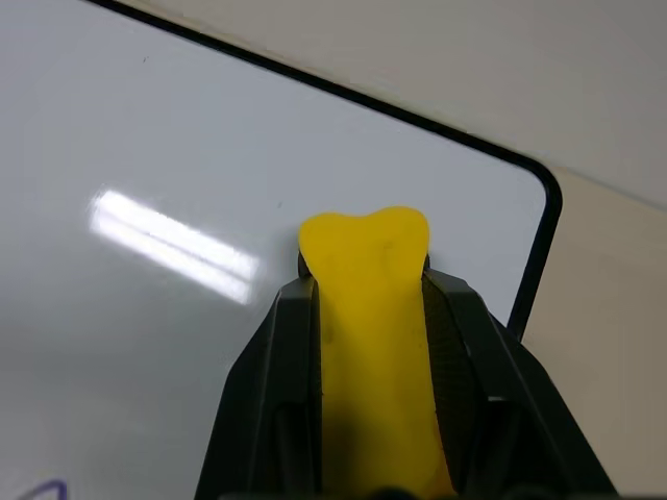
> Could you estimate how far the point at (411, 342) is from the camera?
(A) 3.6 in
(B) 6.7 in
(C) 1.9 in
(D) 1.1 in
A
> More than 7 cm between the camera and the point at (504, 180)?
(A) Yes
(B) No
A
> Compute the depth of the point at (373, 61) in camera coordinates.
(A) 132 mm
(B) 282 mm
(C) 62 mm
A
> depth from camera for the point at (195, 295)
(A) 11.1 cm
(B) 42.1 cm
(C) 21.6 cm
A
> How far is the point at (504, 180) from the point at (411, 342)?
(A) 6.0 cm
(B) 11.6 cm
A
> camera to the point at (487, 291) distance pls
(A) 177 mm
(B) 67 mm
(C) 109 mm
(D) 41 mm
C
